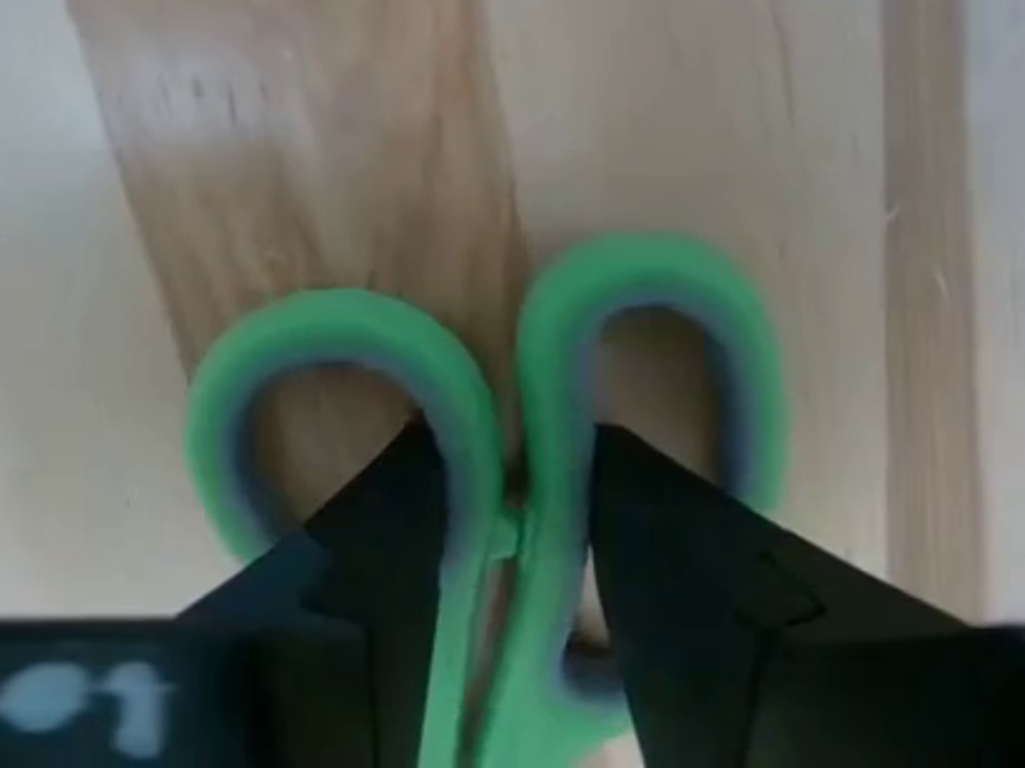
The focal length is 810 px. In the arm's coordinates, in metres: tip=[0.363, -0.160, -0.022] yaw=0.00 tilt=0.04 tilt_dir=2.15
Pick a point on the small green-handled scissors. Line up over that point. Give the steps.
Small green-handled scissors: pixel (552, 432)
Where the gripper would land: (524, 467)
Gap right in the image ≈ 0.001 m
Gap up in the image ≈ 0.015 m
Image right, in the arm's axes = (cos(yaw), sin(yaw)) = (cos(0.00), sin(0.00)) = (1.000, 0.000)
Image up, in the arm's axes = (-sin(yaw), cos(yaw)) = (0.000, 1.000)
Move = gap right * image right + gap up * image up = 0.001 * (1.000, 0.000) + 0.015 * (0.000, 1.000) = (0.001, 0.015) m
New position = tip + move = (0.363, -0.160) + (0.001, 0.015) = (0.364, -0.145) m
Length of the move = sqrt(0.001^2 + 0.015^2) = 0.015 m
Lined up before moving (within 0.02 m)? 0.015 < 0.02, so yes
